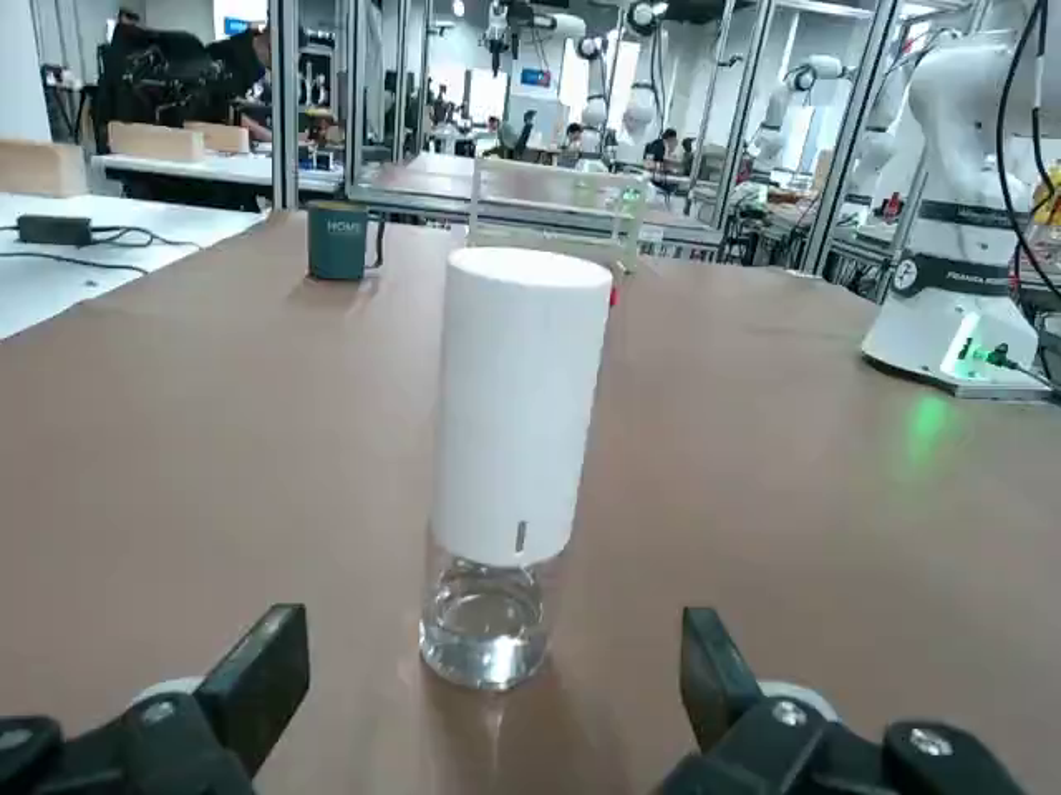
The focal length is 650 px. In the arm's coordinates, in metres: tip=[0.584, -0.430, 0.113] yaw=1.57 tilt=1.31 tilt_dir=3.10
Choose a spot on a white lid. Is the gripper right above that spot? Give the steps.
White lid: at (519, 414)
Spot straight below the gripper: below the picture
Gap right in the picture ≈ 0.001 m
Gap up in the picture ≈ 0.090 m
Picture right, in the arm's axes = (cos(yaw), sin(yaw)) = (cos(1.57), sin(1.57)) = (0.001, 1.000)
Picture up, in the arm's axes = (-sin(yaw), cos(yaw)) = (-1.000, 0.001)
Move = gap right × picture right + gap up × picture up = 0.001 × (0.001, 1.000) + 0.090 × (-1.000, 0.001) = (-0.090, 0.001) m
Goal = tip + move = (0.584, -0.430) + (-0.090, 0.001) = (0.494, -0.429) m
Distance to move = √((-0.090)² + 0.001²) = 0.090 m
Lined up (within 0.02 m)? 0.090 ≥ 0.02, so no
